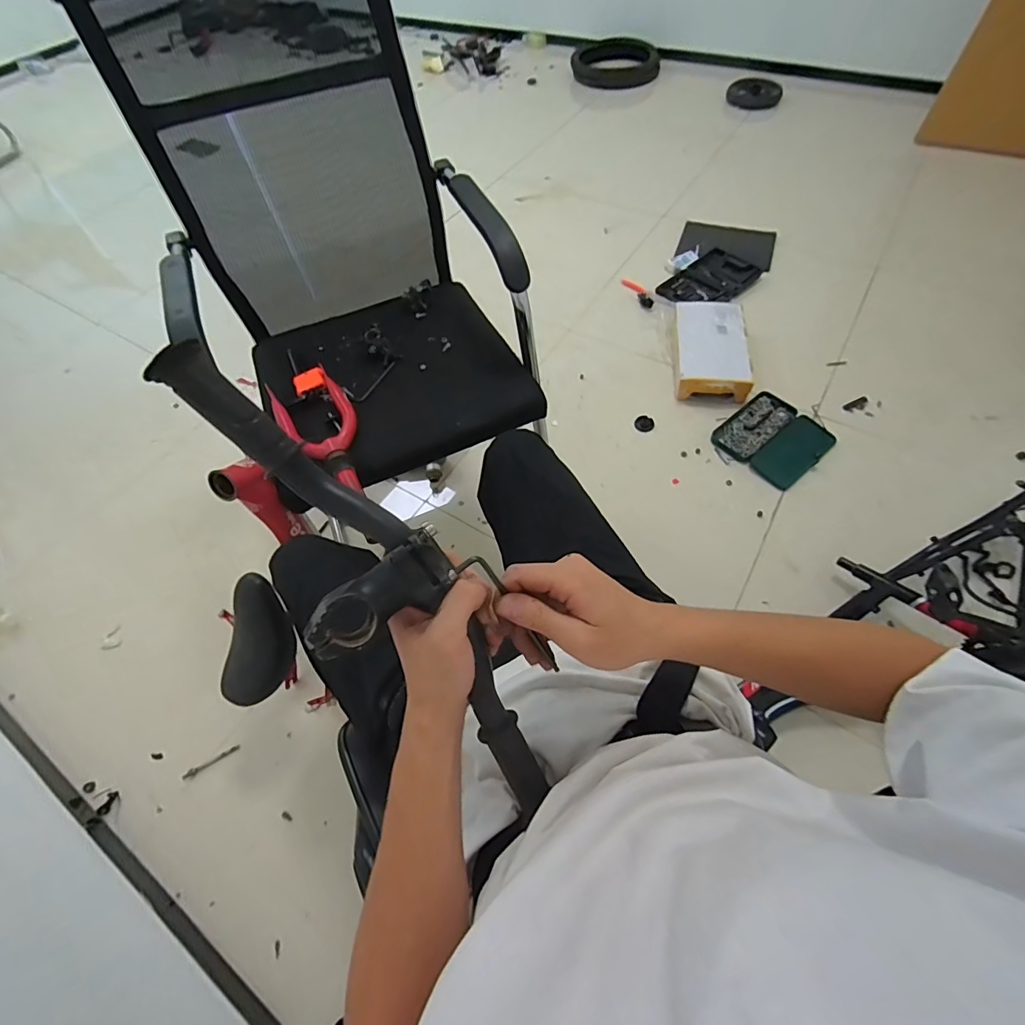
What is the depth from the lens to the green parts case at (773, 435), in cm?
128.7
